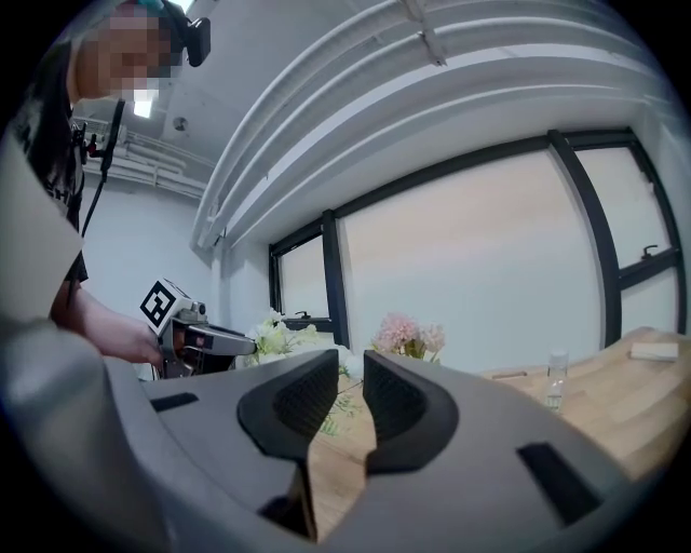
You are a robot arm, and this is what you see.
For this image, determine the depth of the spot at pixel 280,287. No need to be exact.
169 centimeters
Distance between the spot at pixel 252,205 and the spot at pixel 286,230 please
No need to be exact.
41 centimeters
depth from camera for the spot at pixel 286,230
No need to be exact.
150 centimeters
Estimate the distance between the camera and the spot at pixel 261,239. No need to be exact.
161 centimeters
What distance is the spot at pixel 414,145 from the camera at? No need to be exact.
68 centimeters
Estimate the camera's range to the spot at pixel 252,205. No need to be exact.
134 centimeters
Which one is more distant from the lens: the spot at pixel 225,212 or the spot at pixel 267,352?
the spot at pixel 225,212
